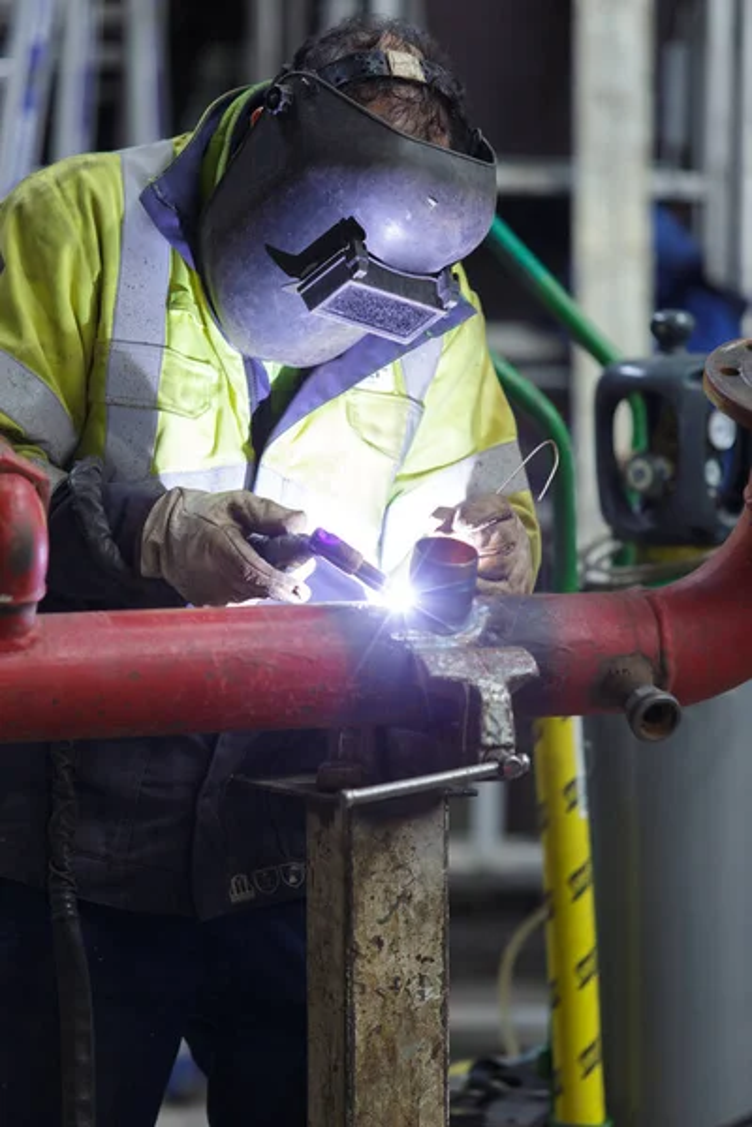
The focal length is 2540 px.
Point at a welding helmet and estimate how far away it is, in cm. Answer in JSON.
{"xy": [341, 220], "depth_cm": 242.2}
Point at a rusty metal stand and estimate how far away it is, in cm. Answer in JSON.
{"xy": [393, 895], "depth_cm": 210.0}
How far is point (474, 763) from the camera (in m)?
2.08
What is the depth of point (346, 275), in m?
2.40
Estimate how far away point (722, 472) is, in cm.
333.2
